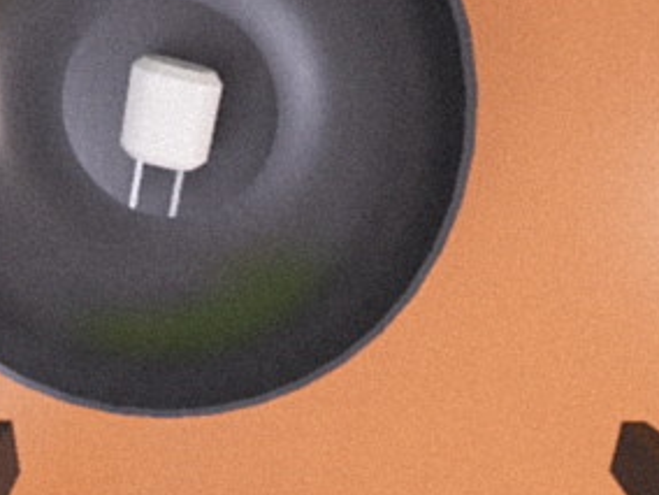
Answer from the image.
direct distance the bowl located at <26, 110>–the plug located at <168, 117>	0.053 metres
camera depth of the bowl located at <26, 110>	0.220 metres
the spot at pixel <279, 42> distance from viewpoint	0.222 metres
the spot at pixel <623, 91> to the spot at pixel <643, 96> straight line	0.007 metres
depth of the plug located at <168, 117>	0.203 metres
